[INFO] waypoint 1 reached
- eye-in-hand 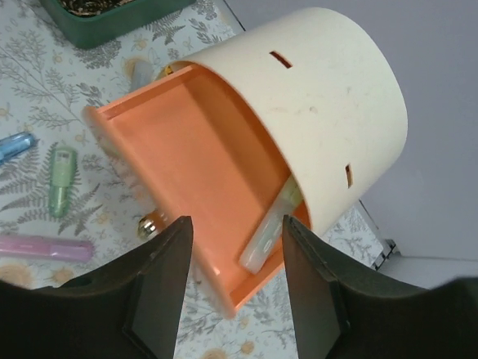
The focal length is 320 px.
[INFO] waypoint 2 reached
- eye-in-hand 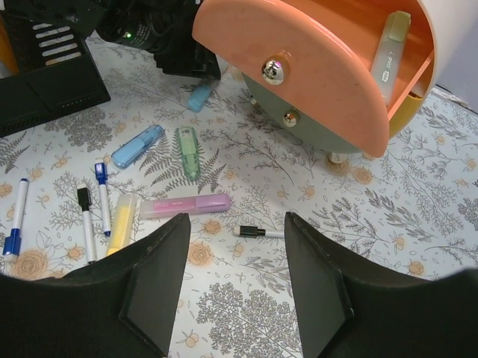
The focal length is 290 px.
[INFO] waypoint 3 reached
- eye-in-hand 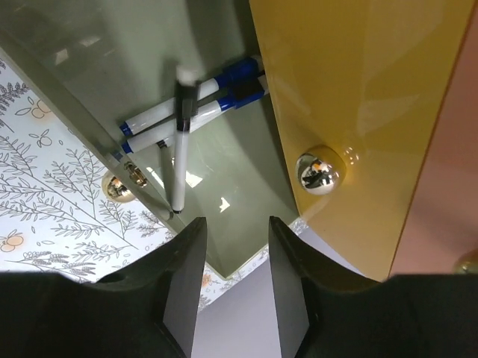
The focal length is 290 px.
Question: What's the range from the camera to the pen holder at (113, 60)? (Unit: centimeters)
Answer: 17.0cm

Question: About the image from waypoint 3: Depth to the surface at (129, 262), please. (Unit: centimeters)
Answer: 29.9cm

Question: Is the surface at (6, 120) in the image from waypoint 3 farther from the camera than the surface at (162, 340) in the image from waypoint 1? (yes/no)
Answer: yes

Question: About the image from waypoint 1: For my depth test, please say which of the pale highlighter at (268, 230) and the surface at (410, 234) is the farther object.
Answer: the surface at (410, 234)

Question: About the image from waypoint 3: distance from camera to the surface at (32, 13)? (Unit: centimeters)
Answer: 14.3cm

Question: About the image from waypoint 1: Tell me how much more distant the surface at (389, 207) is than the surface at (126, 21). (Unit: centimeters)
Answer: 16.8cm

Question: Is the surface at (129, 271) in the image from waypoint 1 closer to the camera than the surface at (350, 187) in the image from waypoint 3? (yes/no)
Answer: yes

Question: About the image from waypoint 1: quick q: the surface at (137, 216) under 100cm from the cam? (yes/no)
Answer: yes

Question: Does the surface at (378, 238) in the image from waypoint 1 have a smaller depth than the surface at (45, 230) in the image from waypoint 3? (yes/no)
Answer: no

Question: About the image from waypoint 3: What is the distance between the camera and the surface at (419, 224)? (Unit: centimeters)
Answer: 11.6cm

